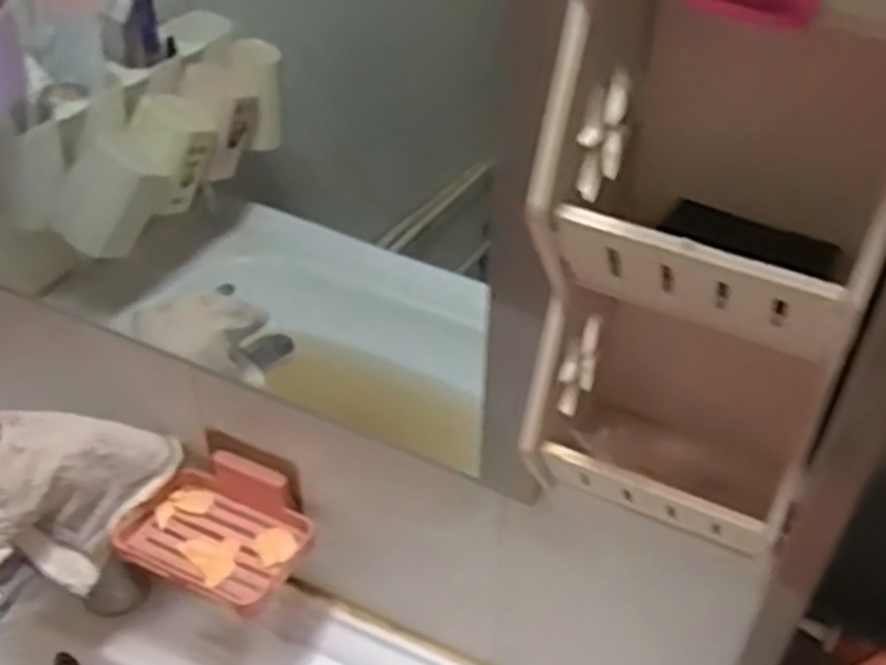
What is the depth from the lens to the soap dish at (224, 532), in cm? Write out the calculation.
Edges: (130, 509), (289, 578)
True size parallel to the image plane ≈ 12.8 cm
Apparent size = √((289 − 130)² + (578 − 509)²) = 173 px
Focal length ≈ 930 px
Distance = focal length × true size / apparent size = 930 × 12.8 / 173 = 68.8 cm
